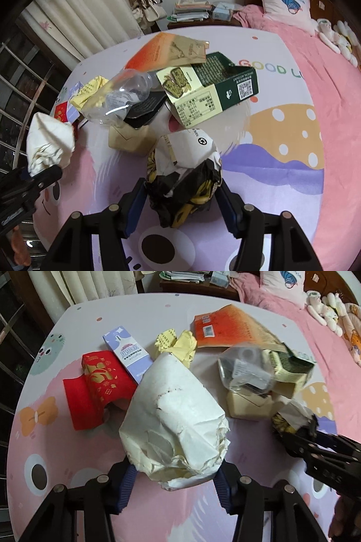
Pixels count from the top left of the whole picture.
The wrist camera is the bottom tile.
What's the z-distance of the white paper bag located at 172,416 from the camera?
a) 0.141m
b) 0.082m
b)
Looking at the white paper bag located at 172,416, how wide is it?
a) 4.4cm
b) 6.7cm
b)
